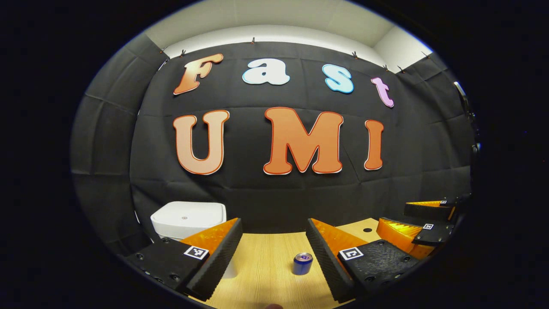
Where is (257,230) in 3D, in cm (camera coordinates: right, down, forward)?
(-8.7, 44.5, 61.7)

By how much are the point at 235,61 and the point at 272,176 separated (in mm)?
747

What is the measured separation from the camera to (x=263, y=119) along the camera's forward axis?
0.57m

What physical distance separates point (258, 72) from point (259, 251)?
39.18 inches

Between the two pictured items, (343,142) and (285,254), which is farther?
(343,142)

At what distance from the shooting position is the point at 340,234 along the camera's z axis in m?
0.09

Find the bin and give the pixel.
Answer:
[188, 219]

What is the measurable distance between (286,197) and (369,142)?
54.8 cm

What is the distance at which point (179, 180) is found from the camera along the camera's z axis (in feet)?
1.88

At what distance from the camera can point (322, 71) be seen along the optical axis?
58.4 cm

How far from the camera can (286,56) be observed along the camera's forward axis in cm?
58.2

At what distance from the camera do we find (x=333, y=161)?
1.936ft

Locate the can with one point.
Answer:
[303, 263]

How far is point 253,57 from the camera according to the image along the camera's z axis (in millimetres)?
581

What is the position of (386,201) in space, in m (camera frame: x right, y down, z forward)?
(0.752, 0.351, 0.634)

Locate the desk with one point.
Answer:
[266, 274]

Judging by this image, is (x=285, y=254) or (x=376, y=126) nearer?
(x=285, y=254)

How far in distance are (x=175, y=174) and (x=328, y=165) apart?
30.24 inches

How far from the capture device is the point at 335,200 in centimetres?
61.6
